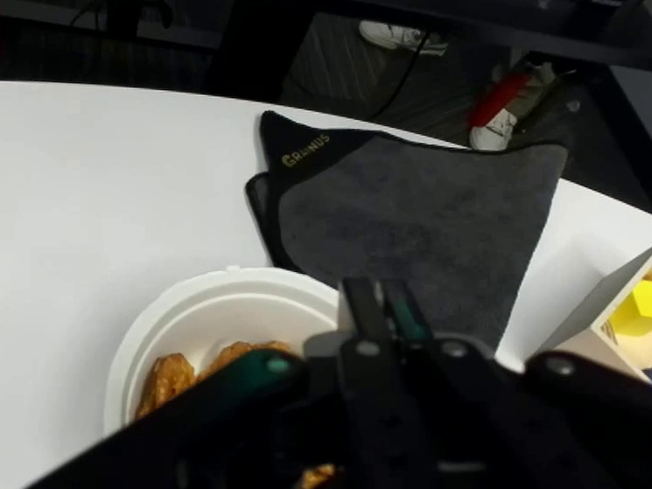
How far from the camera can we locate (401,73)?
6.159ft

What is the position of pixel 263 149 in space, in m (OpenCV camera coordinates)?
(-0.044, -0.066, 0.445)

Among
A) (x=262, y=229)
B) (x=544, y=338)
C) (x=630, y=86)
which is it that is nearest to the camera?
(x=262, y=229)

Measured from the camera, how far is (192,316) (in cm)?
30.2

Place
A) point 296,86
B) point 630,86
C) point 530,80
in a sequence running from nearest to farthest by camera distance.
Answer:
point 530,80 → point 296,86 → point 630,86

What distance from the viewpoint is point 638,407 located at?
0.377 ft

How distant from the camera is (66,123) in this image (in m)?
0.394

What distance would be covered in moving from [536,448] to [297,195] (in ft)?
1.122

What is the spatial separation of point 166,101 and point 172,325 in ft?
0.671

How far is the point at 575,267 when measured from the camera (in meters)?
0.519

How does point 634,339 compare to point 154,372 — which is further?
point 634,339

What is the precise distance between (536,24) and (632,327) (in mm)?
237

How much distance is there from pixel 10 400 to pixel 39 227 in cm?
10.1

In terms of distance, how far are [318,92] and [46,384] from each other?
4.778ft

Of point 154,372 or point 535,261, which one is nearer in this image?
point 154,372

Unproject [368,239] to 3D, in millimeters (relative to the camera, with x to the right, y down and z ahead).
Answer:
(28, -3, 434)

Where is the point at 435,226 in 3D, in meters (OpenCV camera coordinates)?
(0.076, -0.013, 0.465)

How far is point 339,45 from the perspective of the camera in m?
1.833

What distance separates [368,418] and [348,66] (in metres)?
1.774

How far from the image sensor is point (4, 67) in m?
1.337

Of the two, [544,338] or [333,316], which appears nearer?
[333,316]

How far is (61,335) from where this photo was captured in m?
0.321

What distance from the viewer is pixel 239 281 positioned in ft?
1.030
